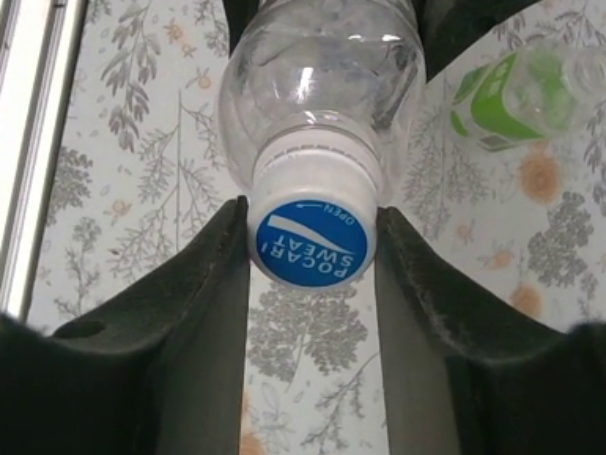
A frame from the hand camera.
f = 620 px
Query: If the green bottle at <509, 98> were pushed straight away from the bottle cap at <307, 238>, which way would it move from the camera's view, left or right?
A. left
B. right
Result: B
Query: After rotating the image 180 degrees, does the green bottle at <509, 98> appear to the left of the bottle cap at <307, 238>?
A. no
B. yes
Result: B
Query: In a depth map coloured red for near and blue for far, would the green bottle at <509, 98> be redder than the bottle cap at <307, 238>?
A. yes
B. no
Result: B
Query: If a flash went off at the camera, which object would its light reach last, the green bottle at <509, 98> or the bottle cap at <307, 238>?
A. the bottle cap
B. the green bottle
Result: B
